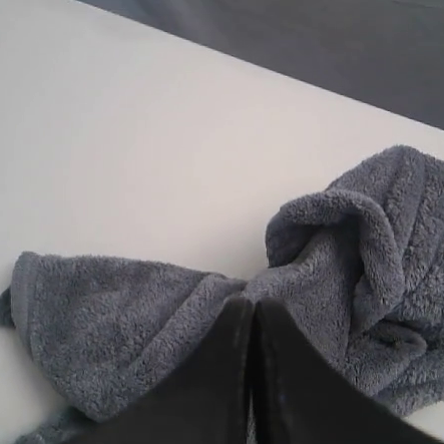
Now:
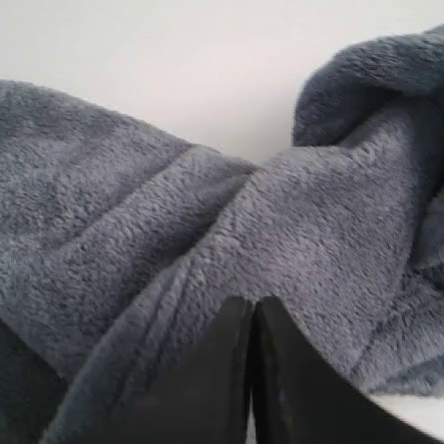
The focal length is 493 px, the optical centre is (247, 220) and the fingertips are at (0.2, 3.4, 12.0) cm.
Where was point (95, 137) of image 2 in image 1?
[138, 283]
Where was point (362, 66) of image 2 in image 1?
[295, 215]
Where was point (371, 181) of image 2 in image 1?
[313, 284]
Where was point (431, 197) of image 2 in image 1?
[354, 285]
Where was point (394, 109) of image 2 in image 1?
[323, 233]
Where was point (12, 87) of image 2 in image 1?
[79, 261]
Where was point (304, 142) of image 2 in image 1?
[275, 261]
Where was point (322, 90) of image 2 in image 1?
[277, 230]
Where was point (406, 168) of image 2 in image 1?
[335, 270]
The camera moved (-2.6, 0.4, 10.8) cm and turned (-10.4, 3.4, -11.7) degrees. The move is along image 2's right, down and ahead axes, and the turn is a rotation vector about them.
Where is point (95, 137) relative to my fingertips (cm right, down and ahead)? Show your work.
In image 1: (138, 283)
Lens distortion: small
Corrected for the turn = (138, 283) rotated by (10.4, -3.4, 11.7) degrees = (106, 167)
Disparity in y = 167 - 137 = 30 px
Pixels from centre = 167 - 220 = -53 px
Depth = (focal length · move down - pixels from centre · move ahead) / disparity = (493 · 0.4 - (-53) · 10.8) / 30 = (197.2 - (-572.4)) / 30 = 769.6 / 30 = 25.7 cm
Right of the camera = (x - centre x) · depth / focal length = (95 - 247) · 25.7 / 493 = -7.9 cm
Down from the camera = (y - centre y) · depth / focal length = (137 - 220) · 25.7 / 493 = -4.3 cm
From the fingertips = (right, down, depth) - fingertips = (-7.9, -4.3, 25.7) - (0.2, 3.4, 12.0) = (-8.1, -7.7, 13.7) cm
Between the fingers? no
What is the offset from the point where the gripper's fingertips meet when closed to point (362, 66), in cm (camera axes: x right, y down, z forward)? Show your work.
In image 1: (295, 215)
Lens distortion: small
Corrected for the turn = (295, 215) rotated by (10.4, -3.4, 11.7) degrees = (276, 132)
Disparity in x = 276 - 362 = -86 px
Pixels from centre = 276 - 247 = 29 px
Depth = (focal length · move right - pixels from centre · move ahead) / disparity = (493 · (-2.6) - 29 · 10.8) / (-86) = (-1281.8 - 313.2) / (-86) = -1595 / (-86) = 18.5 cm
Right of the camera = (x - centre x) · depth / focal length = (362 - 247) · 18.5 / 493 = 4.3 cm
Down from the camera = (y - centre y) · depth / focal length = (66 - 220) · 18.5 / 493 = -5.8 cm
From the fingertips = (right, down, depth) - fingertips = (4.3, -5.8, 18.5) - (0.2, 3.4, 12.0) = (4.1, -9.2, 6.5) cm
Between the fingers? no
